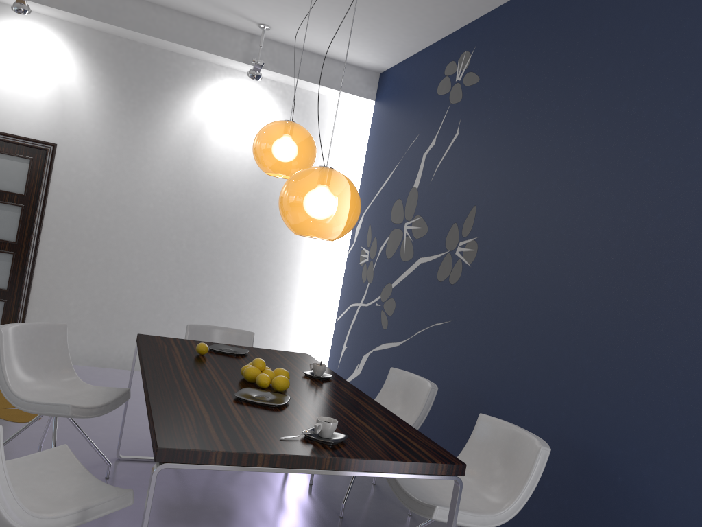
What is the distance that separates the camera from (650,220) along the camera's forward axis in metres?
2.88

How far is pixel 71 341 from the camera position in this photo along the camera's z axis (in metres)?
5.88

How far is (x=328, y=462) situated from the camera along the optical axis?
2079 millimetres

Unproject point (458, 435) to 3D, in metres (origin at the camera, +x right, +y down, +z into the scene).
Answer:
(0.71, 1.14, 4.05)

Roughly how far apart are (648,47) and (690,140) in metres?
0.63

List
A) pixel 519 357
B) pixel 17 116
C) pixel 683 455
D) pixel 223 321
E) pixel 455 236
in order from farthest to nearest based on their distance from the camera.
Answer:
pixel 223 321, pixel 17 116, pixel 455 236, pixel 519 357, pixel 683 455

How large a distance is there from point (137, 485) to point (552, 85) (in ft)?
11.2

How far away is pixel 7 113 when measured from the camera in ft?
18.2

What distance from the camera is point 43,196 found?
5703mm

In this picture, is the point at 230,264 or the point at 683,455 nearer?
the point at 683,455

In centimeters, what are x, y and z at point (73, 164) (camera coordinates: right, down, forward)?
(-264, -94, 578)

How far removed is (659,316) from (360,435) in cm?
146

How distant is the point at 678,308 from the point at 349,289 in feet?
12.8

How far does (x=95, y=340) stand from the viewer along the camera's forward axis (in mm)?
5953

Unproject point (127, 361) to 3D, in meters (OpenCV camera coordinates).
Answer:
(-2.23, 0.98, 6.07)

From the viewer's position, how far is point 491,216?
411cm

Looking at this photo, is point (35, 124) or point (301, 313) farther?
point (301, 313)

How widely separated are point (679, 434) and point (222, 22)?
5.17 metres

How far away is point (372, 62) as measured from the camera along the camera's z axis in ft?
20.3

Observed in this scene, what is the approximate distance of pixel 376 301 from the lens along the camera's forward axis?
563 cm

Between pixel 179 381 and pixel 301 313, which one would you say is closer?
pixel 179 381

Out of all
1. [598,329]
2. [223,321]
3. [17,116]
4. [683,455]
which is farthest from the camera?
[223,321]

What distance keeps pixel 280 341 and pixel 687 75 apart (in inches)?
188
